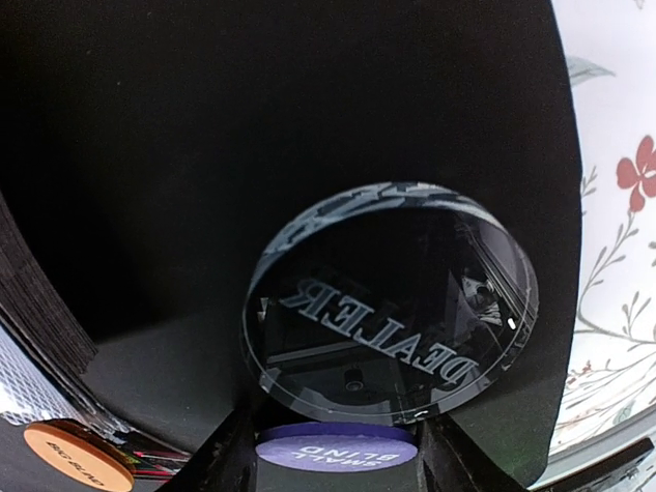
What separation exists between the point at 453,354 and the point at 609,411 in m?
0.121

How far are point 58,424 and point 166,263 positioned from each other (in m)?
0.081

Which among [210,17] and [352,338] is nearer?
[210,17]

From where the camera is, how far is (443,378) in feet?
0.238

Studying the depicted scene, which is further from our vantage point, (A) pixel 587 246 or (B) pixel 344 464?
(B) pixel 344 464

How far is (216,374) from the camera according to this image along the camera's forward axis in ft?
0.268

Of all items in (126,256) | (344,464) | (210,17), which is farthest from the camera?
(344,464)

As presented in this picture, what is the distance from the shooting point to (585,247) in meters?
0.067

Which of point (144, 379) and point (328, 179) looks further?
point (144, 379)

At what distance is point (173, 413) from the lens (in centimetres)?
9.2

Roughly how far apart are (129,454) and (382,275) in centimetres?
10.8

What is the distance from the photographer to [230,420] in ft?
0.274

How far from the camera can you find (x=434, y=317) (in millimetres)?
65

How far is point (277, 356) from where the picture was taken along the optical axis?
0.068 meters

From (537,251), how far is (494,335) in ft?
0.066

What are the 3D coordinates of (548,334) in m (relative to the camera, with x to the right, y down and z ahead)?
(0.059, 0.024, 0.080)

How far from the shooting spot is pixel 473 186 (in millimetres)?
59

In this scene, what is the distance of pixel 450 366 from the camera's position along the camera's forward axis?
71 mm

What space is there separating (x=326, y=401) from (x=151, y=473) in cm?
8.6

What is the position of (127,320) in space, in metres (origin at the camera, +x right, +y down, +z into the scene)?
(-0.047, 0.018, 0.073)

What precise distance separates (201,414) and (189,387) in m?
0.013

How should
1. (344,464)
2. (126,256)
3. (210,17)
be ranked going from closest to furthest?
(210,17) → (126,256) → (344,464)

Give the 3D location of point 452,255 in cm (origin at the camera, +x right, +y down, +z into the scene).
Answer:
(2.2, 0.2, 6.0)
